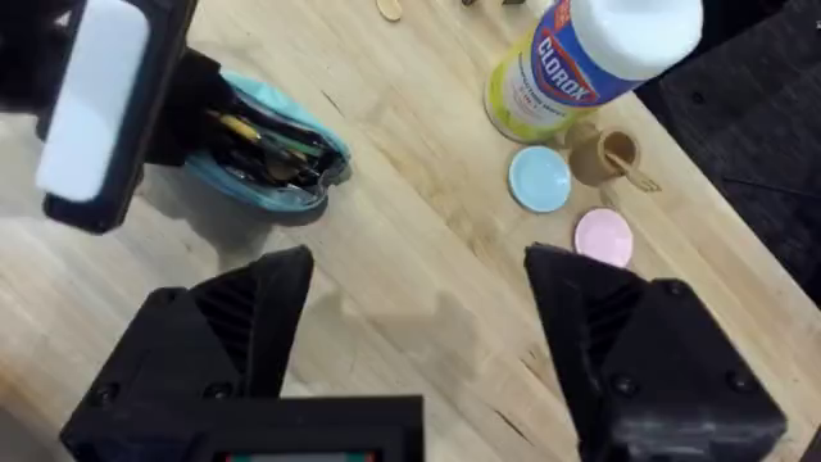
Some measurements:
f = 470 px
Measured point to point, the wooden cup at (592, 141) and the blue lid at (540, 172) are 0.07 metres apart.
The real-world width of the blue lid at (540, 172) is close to 0.07 metres.
